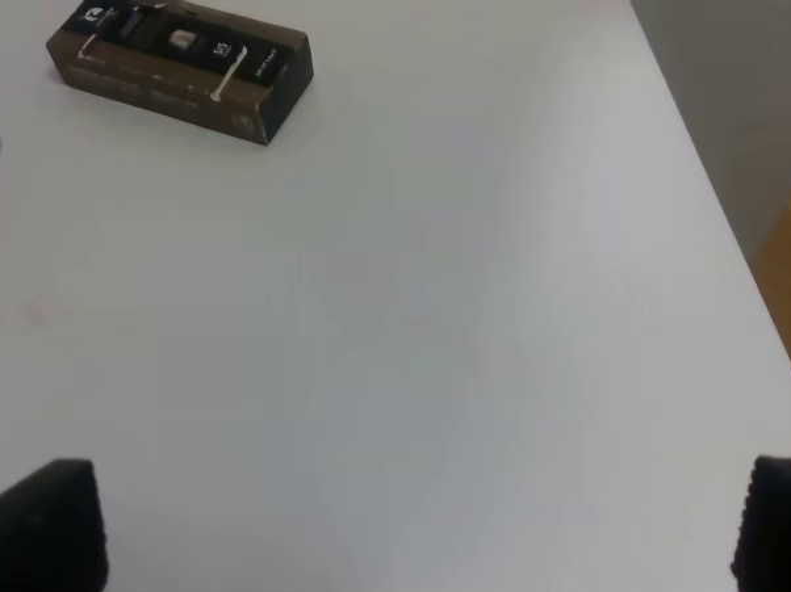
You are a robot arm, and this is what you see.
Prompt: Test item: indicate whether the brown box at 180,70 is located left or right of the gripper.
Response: left

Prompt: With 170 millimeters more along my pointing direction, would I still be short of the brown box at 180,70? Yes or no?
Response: yes

